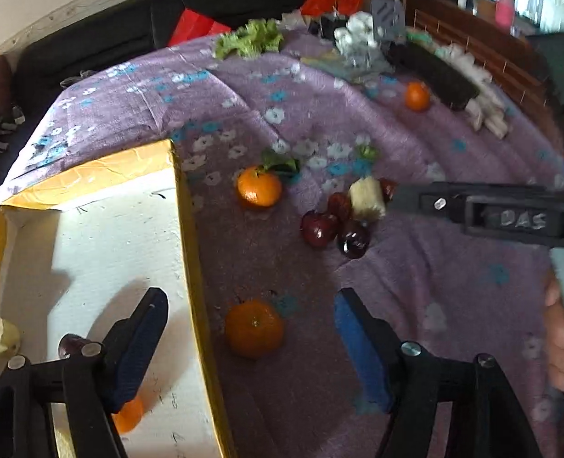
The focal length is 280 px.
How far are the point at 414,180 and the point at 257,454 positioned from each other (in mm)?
260

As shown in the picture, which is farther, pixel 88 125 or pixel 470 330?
pixel 88 125

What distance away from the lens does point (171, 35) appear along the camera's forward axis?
0.999m

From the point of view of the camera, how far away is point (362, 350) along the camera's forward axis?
0.084 metres

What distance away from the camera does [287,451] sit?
0.131 meters

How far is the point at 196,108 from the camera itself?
33.5 centimetres

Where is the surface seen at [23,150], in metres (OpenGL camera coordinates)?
(-0.435, 0.131, -0.315)

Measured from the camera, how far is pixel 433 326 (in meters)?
0.173

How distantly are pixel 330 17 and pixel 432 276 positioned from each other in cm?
51.1

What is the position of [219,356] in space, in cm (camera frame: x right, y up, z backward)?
(-3.9, -8.3, -16.8)

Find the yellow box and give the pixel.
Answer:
(189, 230)

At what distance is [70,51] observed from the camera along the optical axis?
0.881m

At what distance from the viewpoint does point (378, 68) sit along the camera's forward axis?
357mm

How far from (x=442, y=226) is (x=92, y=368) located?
0.843ft

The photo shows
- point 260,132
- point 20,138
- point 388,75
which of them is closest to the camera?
point 260,132

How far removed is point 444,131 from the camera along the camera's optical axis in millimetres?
300

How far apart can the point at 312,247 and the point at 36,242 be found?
0.907ft

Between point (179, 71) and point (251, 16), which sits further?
point (251, 16)
